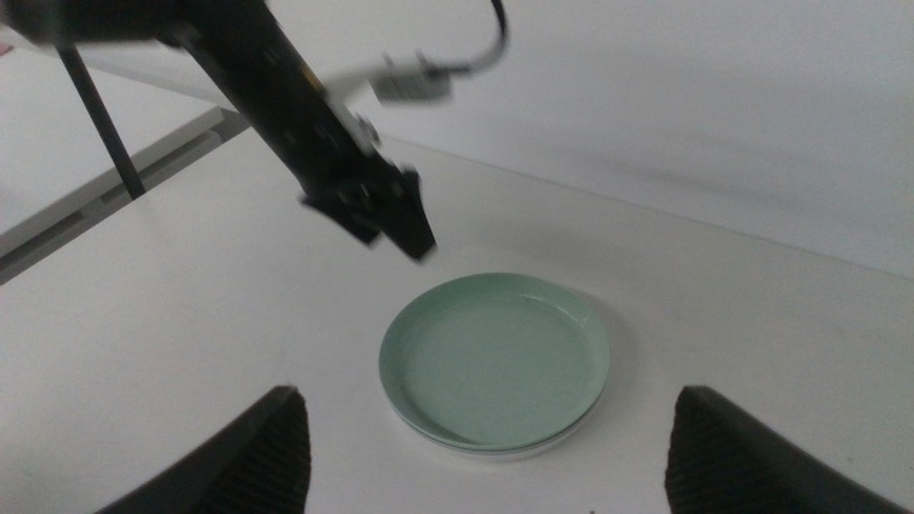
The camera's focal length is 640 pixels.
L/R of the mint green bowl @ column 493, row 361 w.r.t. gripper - right
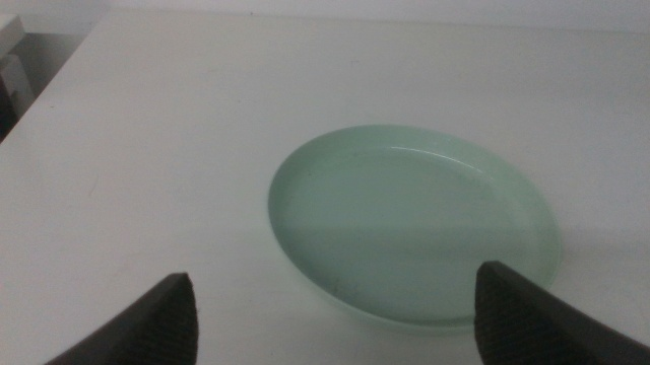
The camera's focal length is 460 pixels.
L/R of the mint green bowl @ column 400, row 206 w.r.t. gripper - right
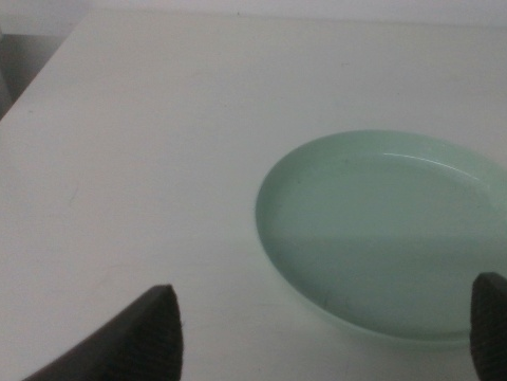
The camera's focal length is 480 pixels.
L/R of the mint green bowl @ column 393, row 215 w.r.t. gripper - right
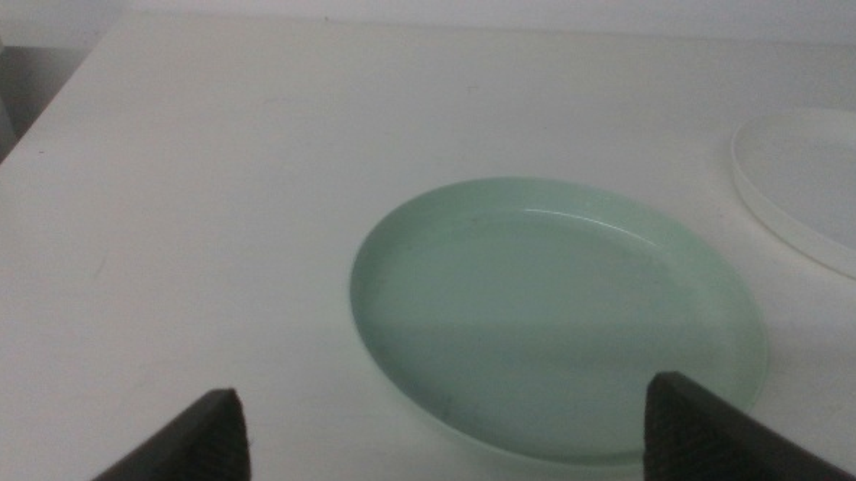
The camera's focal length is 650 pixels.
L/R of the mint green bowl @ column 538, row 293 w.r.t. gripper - right
